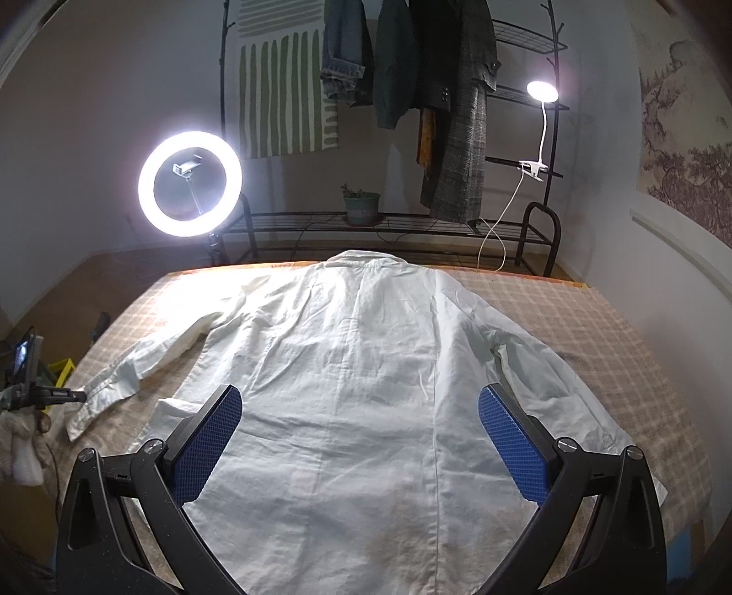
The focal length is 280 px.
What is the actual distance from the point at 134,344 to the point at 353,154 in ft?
4.145

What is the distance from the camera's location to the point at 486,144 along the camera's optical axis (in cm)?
114.4

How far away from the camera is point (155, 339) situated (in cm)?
41.6

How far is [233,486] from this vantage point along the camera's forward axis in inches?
8.68

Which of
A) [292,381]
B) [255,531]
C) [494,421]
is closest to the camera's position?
[494,421]

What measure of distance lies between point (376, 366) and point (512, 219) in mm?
1412

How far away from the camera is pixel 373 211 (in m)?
1.082

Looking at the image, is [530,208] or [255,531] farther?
[530,208]

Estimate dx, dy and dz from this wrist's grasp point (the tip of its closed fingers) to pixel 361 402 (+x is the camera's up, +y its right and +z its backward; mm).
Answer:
(-77, 0, -185)

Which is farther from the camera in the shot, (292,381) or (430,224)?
(430,224)

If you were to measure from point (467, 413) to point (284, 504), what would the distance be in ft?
0.701

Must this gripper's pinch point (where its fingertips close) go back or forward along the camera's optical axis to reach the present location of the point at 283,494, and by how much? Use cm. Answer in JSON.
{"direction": "forward", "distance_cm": 8.8}

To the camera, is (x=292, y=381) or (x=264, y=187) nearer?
(x=292, y=381)

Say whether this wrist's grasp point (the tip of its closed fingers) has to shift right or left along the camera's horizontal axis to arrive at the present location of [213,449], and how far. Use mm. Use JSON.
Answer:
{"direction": "left", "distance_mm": 52}

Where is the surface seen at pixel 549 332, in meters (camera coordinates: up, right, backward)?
(-0.048, 0.333, -0.415)

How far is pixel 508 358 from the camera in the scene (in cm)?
35.5

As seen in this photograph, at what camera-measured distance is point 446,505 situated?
0.666 ft

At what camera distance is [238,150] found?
0.954 m

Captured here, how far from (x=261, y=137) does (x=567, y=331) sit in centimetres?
116.1

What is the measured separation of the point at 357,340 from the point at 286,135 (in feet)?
3.000

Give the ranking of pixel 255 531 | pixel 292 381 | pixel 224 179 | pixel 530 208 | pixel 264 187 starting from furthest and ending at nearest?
pixel 264 187
pixel 530 208
pixel 224 179
pixel 292 381
pixel 255 531

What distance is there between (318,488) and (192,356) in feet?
0.947

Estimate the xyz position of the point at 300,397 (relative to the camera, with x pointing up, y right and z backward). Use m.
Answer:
(-0.110, -0.071, -0.319)

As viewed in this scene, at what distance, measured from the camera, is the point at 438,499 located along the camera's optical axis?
20.9cm

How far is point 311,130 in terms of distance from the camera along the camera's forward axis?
0.906m

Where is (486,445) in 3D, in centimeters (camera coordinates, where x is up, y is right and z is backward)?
(-14.8, 13.3, -24.9)

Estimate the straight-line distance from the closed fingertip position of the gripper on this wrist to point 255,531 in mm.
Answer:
204
